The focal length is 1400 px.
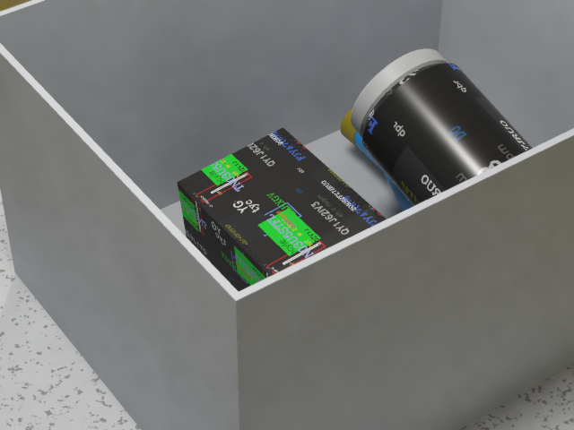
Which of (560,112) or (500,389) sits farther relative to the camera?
(560,112)

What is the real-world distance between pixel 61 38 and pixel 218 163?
0.153 meters

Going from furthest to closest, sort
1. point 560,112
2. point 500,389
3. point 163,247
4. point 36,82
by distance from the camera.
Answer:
1. point 560,112
2. point 500,389
3. point 36,82
4. point 163,247

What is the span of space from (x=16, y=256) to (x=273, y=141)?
20.3 centimetres

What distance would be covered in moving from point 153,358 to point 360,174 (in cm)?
32.4

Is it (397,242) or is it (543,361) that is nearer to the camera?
(397,242)

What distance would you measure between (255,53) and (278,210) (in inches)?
5.41

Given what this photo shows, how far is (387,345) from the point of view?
2.637 ft

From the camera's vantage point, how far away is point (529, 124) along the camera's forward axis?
109.9cm

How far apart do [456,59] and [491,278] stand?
1.171ft

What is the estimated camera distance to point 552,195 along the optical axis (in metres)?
0.819

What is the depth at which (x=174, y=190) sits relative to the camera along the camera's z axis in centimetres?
106.9

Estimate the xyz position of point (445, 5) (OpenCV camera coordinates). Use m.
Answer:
(0.128, -0.170, 1.131)

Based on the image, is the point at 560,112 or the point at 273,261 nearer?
the point at 273,261

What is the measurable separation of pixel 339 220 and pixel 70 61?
212 mm

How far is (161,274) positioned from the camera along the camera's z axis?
0.768 m

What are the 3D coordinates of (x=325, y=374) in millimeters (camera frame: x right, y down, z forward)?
(21, 89, 782)

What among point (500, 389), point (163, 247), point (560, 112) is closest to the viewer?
point (163, 247)

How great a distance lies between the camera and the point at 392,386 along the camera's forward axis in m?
0.834

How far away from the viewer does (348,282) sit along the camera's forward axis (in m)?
0.745

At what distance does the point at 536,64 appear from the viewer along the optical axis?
1063 mm

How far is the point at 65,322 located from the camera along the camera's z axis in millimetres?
966

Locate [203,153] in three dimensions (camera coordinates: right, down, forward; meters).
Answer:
(-0.064, -0.047, 1.065)
